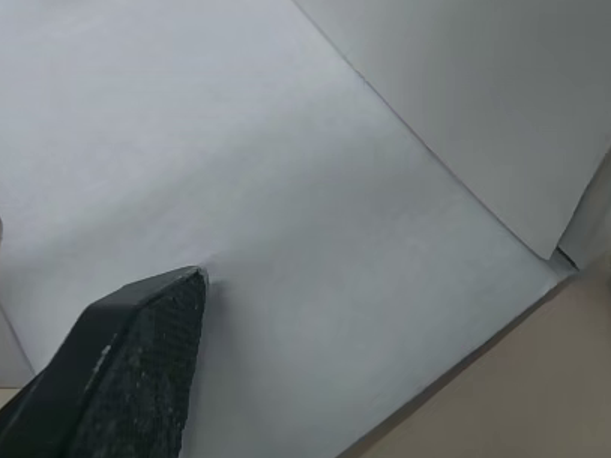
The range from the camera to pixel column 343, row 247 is 10.8 centimetres.
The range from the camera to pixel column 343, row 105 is 12.1 centimetres.
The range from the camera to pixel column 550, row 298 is 9.8 centimetres.
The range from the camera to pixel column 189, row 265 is 11.1 centimetres.
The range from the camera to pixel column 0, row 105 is 13.4 centimetres.
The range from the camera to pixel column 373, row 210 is 11.0 centimetres.
